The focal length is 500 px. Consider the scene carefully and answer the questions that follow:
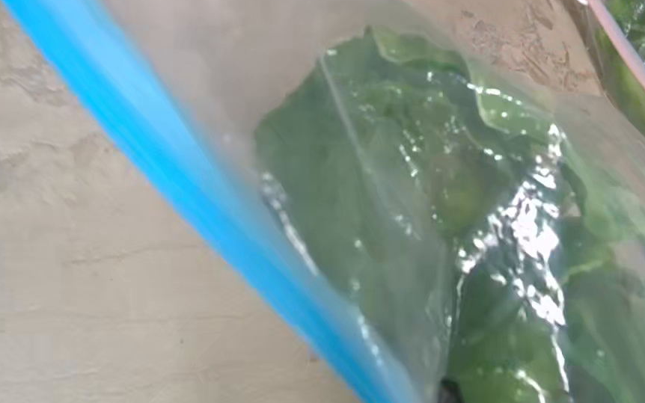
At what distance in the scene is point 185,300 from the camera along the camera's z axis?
0.24 meters

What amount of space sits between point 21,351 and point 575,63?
37.5 cm

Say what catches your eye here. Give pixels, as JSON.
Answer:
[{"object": "clear zip-top bag", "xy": [216, 1]}]

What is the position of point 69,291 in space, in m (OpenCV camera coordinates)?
(-0.094, 0.030, 0.227)

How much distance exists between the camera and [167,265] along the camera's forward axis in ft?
0.79

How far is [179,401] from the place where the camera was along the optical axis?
0.751ft

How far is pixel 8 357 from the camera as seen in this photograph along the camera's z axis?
0.711ft

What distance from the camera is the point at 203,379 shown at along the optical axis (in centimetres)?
23.3

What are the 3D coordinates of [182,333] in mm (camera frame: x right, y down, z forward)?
(-55, 49, 235)

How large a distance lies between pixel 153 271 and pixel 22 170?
6.3cm

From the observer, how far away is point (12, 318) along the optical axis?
0.22 metres

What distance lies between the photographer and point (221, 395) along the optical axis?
23.4 cm

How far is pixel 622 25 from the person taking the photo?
0.32m

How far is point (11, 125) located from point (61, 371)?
0.308 ft

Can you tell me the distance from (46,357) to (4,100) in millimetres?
98
